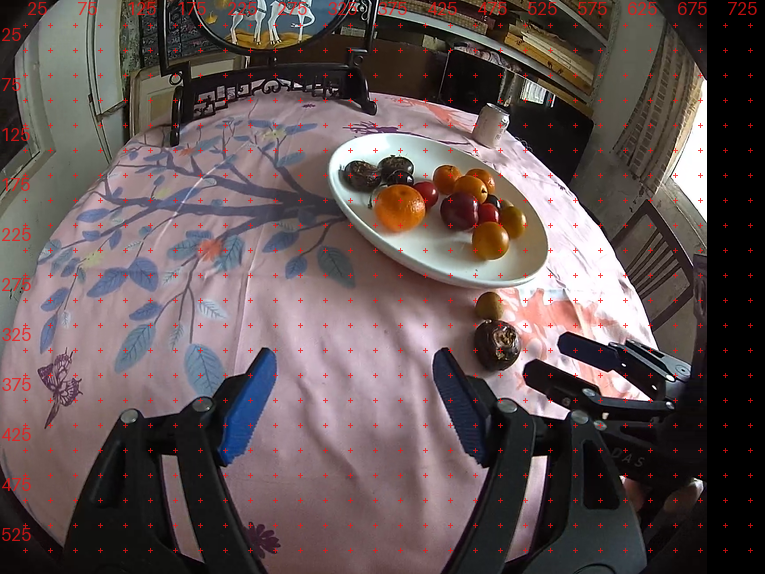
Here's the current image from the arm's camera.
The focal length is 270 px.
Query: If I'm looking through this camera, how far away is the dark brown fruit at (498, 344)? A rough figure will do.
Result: About 7 inches.
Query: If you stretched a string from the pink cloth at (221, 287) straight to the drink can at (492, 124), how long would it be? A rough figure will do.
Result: My estimate is 22 inches.
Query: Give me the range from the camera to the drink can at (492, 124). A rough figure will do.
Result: The depth is 17 inches.
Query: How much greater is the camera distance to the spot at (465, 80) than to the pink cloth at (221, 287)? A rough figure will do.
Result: Close to 74 inches.
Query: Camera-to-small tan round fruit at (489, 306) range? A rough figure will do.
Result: Looks like 8 inches.
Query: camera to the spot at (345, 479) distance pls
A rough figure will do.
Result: That's 5 inches.
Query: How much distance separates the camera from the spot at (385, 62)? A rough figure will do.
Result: Estimated at 35 inches.
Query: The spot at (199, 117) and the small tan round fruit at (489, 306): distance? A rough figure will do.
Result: 21 inches
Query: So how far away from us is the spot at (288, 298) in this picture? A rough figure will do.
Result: 8 inches from the camera.
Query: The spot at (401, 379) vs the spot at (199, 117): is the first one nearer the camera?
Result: yes
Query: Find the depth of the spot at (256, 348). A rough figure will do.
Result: About 7 inches.
